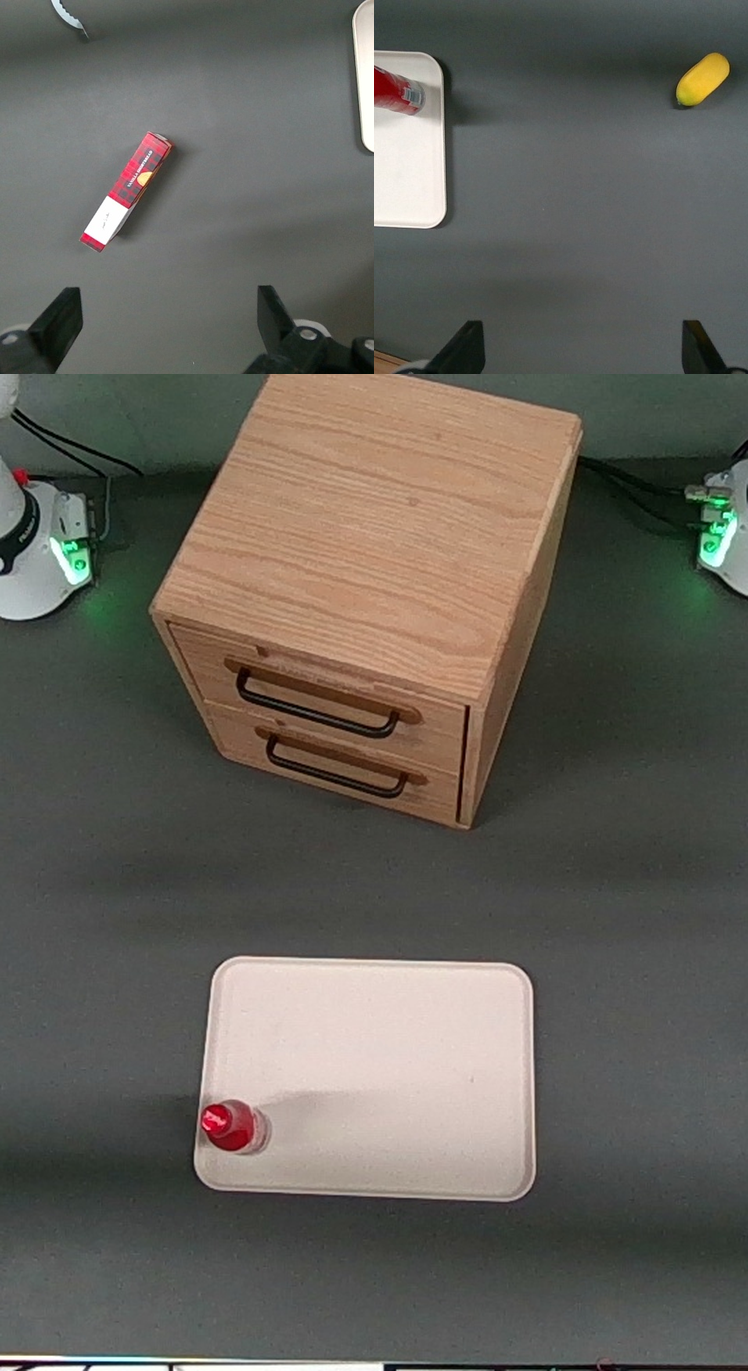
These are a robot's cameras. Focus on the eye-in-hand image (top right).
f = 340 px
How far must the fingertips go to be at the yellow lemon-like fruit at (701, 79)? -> Close to 41.2 centimetres.
